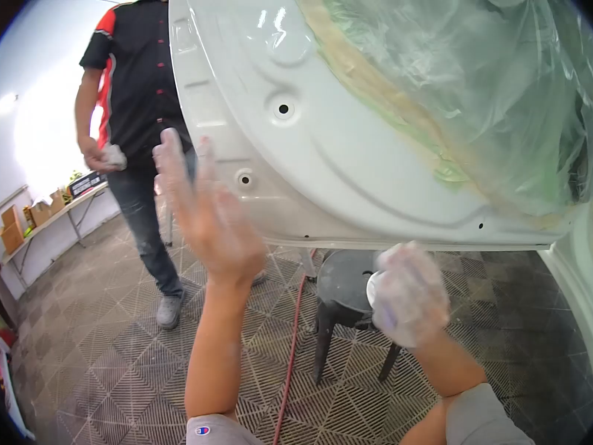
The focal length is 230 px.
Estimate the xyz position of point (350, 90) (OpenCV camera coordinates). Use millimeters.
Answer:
(43, -108, 160)

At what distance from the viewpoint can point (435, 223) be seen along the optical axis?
226mm

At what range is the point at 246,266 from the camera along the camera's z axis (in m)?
0.204

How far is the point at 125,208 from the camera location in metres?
0.605

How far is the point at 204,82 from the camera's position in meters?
0.204

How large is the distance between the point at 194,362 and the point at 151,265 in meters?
0.763

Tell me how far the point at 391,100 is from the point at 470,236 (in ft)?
0.670

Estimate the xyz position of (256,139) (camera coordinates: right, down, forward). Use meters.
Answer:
(-0.037, -0.076, 0.197)

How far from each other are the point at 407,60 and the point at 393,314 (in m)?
0.202

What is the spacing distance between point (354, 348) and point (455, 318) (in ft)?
1.853

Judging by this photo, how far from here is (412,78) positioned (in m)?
0.132

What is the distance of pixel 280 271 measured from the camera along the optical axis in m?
1.253

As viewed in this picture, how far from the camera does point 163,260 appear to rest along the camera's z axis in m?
0.794

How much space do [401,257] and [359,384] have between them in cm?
77.4

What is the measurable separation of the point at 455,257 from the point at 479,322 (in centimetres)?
60.0

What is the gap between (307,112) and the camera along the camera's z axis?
176 millimetres

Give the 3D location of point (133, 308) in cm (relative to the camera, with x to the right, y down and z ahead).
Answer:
(-89.3, 45.6, 93.2)

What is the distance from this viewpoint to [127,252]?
1.424m
